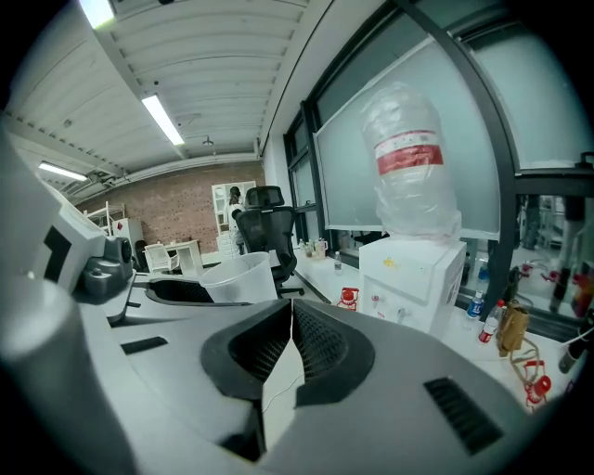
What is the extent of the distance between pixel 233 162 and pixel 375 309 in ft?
12.55

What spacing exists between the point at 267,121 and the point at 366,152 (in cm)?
207.2

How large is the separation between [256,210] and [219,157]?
263.4 centimetres

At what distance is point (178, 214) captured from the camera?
9.121ft

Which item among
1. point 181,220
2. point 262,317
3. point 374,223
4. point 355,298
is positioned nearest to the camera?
point 262,317

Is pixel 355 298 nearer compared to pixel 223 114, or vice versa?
pixel 355 298

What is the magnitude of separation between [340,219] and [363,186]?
1.618ft

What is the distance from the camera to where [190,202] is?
9.394 ft

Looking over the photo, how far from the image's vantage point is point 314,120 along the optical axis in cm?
162.4

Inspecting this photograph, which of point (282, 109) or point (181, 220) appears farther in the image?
point (181, 220)

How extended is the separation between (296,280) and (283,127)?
267.1 centimetres

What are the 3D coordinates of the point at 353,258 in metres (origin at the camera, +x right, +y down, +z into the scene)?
(0.619, 0.270, 1.458)

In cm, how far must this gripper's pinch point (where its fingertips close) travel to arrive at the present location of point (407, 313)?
42.7

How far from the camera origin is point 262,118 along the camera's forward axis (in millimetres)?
2157

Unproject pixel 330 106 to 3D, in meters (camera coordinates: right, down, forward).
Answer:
(0.417, -1.543, 1.329)

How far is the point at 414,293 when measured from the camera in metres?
0.29

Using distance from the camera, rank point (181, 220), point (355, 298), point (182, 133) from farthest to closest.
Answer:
1. point (181, 220)
2. point (182, 133)
3. point (355, 298)

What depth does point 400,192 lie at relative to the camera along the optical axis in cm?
33.2

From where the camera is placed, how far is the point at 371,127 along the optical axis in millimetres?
354

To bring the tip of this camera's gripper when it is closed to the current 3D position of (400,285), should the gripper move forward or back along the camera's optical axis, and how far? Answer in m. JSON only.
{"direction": "forward", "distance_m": 0.225}

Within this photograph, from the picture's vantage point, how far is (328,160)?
154.4cm

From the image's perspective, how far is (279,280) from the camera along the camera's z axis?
51.03 inches

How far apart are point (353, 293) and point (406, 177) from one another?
25.72 inches

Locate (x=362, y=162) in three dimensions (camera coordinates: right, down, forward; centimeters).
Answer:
(58.8, -63.2, 110.8)

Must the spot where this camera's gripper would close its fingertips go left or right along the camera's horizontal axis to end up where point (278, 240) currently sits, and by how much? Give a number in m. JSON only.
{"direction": "left", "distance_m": 0.156}

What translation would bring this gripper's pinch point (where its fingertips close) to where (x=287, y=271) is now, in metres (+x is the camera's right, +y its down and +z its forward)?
(-0.080, 0.306, 1.198)

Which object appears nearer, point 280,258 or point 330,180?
point 280,258
